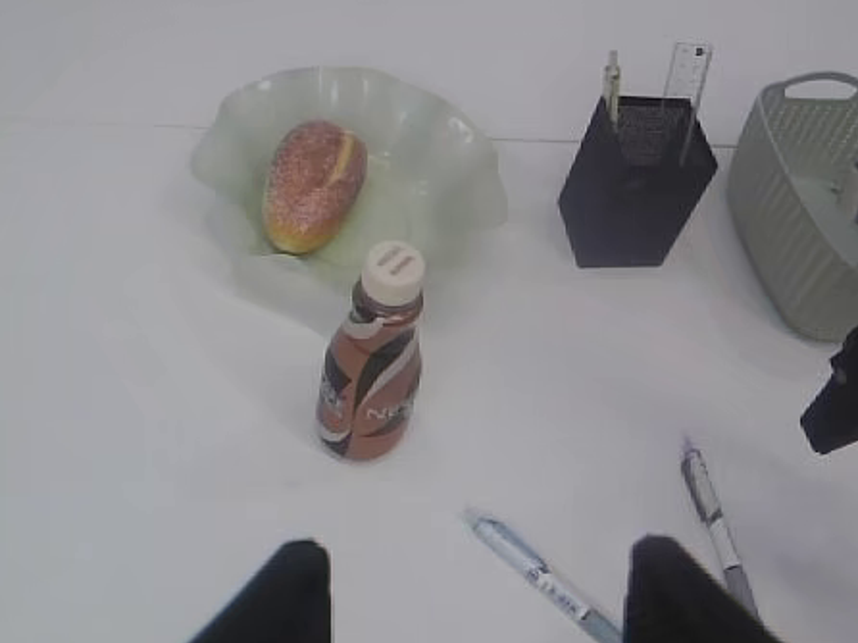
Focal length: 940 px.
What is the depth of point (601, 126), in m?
0.67
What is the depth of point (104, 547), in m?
0.53
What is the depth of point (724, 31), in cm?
93.8
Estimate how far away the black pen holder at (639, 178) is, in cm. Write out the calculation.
Real size ≈ 12.9 cm
Opposite edges: (603, 265), (671, 100)
Size in the image = √((671 - 603)² + (265 - 100)²) = 178 px
Depth = focal length · real size / size in the image = 940 · 12.9 / 178 = 68.1 cm
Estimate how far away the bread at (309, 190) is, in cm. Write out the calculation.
Real size ≈ 9.7 cm
Opposite edges: (284, 249), (337, 125)
Size in the image = √((337 - 284)² + (249 - 125)²) = 135 px
Depth = focal length · real size / size in the image = 940 · 9.7 / 135 = 67.5 cm
